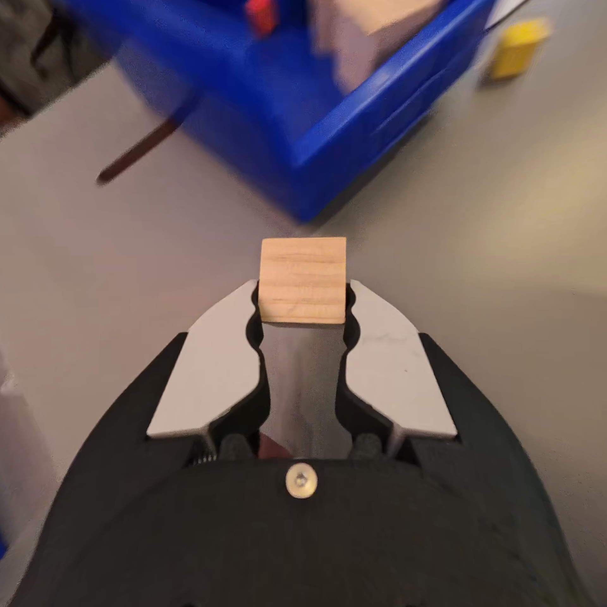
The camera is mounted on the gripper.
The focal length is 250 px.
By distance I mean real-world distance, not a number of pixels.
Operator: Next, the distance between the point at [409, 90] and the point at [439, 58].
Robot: 3.0 cm
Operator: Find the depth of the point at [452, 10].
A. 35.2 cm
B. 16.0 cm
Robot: B
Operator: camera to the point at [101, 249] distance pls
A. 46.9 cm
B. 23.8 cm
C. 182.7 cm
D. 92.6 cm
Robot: B
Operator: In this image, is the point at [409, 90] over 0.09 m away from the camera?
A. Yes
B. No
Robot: A
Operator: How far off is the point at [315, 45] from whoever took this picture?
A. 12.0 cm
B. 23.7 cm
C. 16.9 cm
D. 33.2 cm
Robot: B
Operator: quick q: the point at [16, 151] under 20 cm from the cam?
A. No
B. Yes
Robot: A
